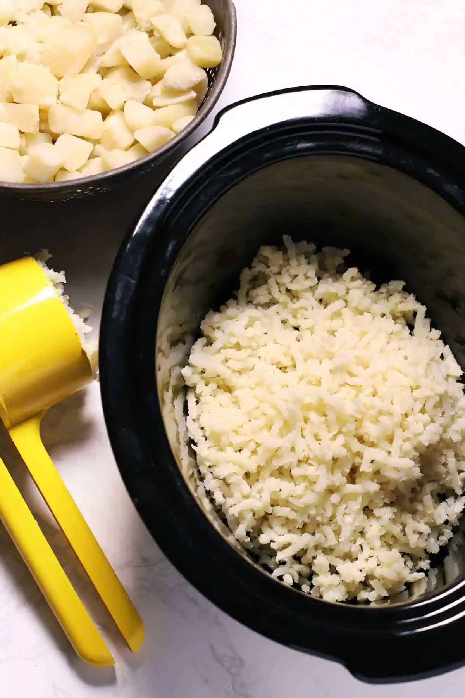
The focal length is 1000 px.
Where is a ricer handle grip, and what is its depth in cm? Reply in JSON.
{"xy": [76, 530], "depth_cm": 61.7}
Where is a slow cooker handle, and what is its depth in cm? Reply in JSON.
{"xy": [286, 111], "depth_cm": 55.7}
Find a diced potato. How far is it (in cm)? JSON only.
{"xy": [69, 49], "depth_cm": 63.8}
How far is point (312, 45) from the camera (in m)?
0.730
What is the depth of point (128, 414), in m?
0.527
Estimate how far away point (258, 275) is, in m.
0.637
